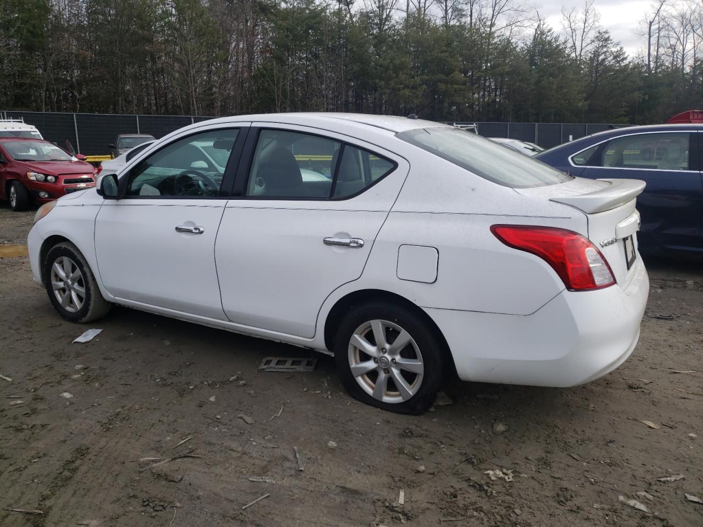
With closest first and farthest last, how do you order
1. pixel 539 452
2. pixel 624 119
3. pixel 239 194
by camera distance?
1. pixel 539 452
2. pixel 239 194
3. pixel 624 119

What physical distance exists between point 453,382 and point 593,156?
4252 millimetres

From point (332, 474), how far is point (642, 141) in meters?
5.60

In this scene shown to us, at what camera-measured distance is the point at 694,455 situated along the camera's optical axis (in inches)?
119

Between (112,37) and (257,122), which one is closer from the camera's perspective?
(257,122)

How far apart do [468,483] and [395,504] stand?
389mm

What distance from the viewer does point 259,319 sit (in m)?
3.82

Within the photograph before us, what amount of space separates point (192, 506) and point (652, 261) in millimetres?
6643

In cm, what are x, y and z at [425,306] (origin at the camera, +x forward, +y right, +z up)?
(312, 38, -22)

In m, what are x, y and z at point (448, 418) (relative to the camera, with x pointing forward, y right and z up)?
(3.44, 0.56, -0.88)

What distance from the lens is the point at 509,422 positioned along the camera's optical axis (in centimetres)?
339

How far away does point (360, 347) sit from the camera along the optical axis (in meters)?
3.42

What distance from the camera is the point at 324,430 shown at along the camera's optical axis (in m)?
3.32

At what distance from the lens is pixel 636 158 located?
22.2 feet

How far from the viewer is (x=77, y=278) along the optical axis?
4.95 metres

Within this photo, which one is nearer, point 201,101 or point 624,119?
point 201,101

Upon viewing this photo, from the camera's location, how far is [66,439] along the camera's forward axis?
323cm

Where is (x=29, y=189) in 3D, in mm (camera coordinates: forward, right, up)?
(12898, -6890, 1580)

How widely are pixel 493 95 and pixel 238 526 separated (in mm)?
46959

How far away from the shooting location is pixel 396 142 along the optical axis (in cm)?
338

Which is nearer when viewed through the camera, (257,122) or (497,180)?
(497,180)

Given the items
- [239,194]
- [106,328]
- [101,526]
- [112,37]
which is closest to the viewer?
[101,526]

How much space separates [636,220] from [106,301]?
157 inches
